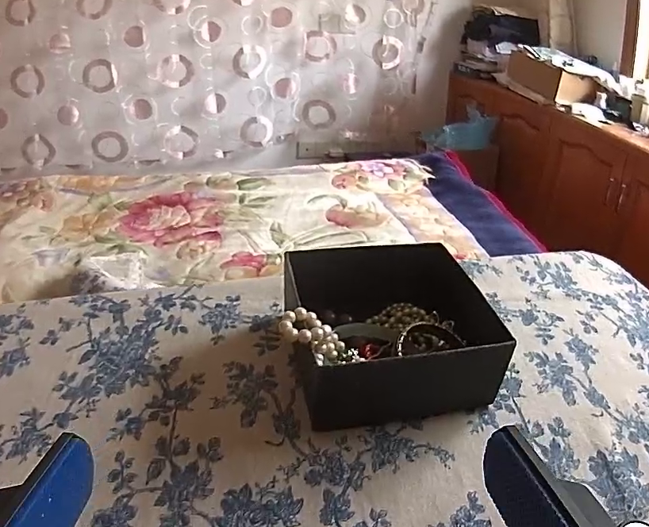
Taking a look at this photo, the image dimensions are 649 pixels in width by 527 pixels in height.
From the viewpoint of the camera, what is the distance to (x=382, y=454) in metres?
0.28

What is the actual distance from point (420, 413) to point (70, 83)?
2.05 m

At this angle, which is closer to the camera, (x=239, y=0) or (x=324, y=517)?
(x=324, y=517)

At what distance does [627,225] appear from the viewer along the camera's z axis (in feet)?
4.43

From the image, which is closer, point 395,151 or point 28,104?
point 28,104

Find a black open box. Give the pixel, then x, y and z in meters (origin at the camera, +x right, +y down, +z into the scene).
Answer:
(410, 385), at (0.052, 0.071, 0.279)

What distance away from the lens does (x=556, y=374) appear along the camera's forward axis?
0.34 metres

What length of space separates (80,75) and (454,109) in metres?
1.72

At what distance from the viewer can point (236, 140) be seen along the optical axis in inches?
83.89

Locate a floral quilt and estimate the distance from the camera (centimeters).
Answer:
[204, 226], 115.5 centimeters

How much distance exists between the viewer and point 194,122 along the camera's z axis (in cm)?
203.2

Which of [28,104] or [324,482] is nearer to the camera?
[324,482]

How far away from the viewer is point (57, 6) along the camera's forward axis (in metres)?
1.59

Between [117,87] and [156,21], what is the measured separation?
12.98 inches

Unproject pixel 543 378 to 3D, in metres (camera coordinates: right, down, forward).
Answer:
(0.167, 0.084, 0.336)

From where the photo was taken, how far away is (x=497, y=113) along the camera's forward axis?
1.94m

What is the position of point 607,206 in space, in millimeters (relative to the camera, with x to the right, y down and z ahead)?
(948, -202, 1432)

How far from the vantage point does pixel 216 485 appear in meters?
0.25

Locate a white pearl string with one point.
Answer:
(311,327)

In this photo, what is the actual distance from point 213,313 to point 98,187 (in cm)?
111.9
